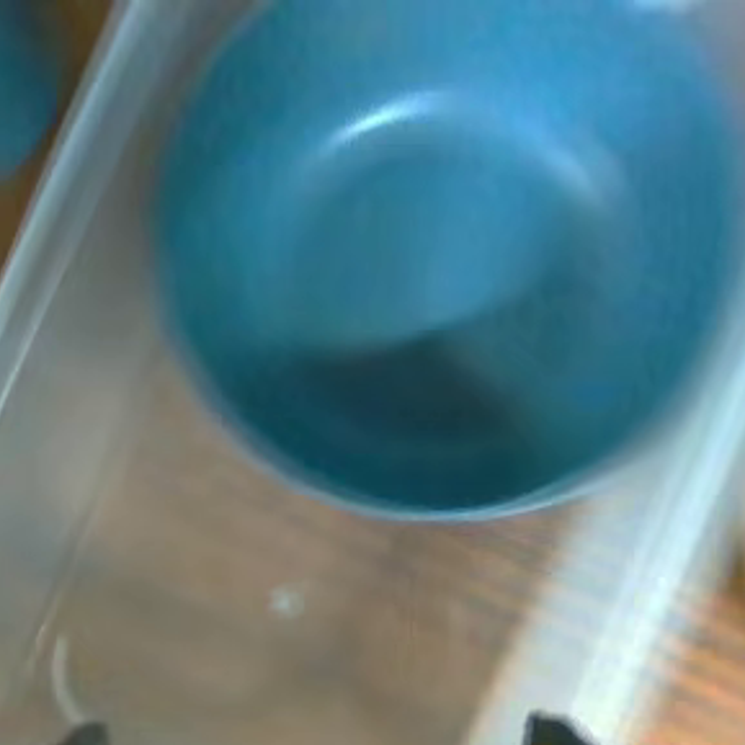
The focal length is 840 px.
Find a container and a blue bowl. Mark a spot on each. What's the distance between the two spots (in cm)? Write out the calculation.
Container: pixel (313, 653), depth ~ 30.3 cm
Blue bowl: pixel (449, 171), depth ~ 29.9 cm
Difference in the image plane ~ 18.0 cm
Depth difference = 30.3 - 29.9 = 0.4 cm
Total distance = sqrt(difference in the image plane**2 + depth difference**2) = sqrt(18.0**2 + 0.4**2) = 18.0 cm
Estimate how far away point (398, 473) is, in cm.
28.3
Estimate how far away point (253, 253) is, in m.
0.294
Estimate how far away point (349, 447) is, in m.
0.290
